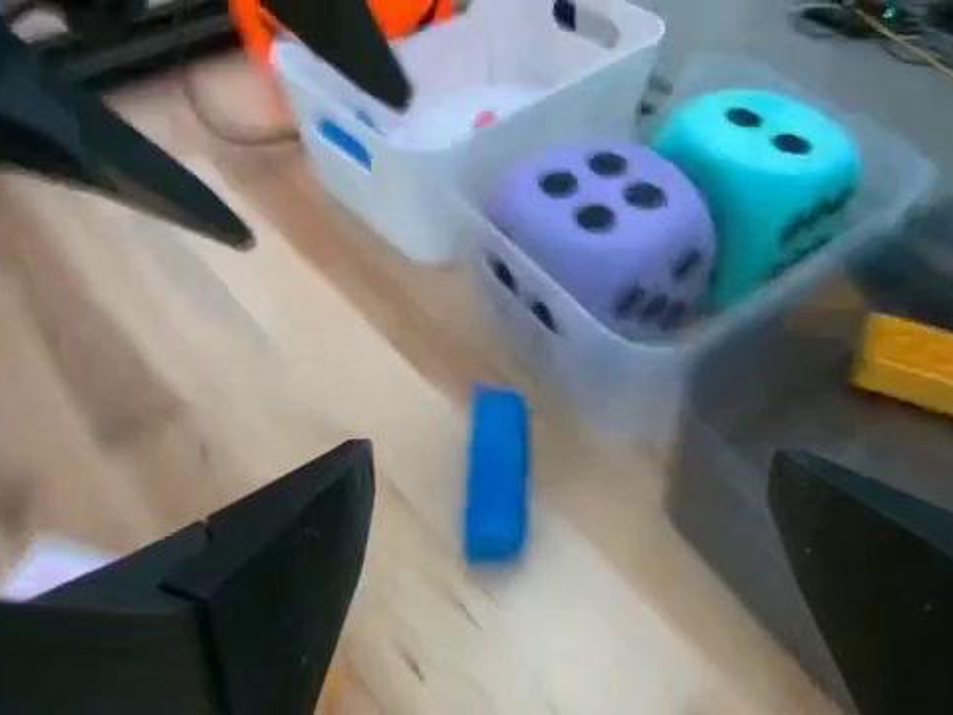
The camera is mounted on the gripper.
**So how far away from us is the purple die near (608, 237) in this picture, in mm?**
About 252 millimetres.

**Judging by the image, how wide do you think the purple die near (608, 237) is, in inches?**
About 4.1 inches.

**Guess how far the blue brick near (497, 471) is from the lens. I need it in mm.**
About 248 millimetres.

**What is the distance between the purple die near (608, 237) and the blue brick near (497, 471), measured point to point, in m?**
About 0.100 metres.

